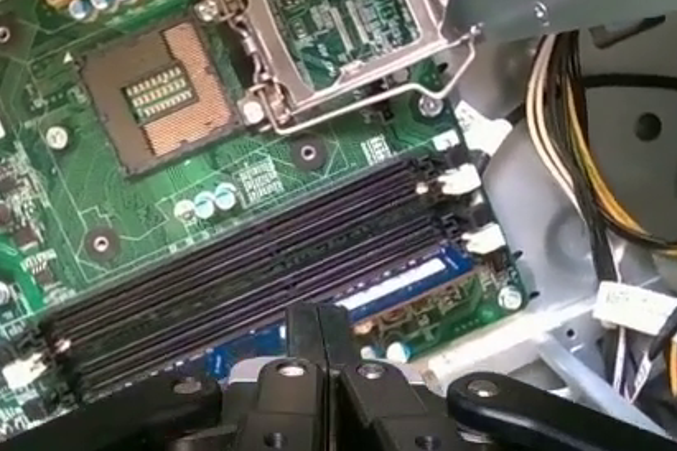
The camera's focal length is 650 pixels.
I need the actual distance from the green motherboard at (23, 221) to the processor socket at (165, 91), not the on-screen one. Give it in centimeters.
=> 6 cm
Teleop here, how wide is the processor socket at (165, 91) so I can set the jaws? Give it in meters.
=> 0.04 m
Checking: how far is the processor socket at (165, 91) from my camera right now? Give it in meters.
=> 0.21 m
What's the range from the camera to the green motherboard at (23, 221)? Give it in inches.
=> 8 in
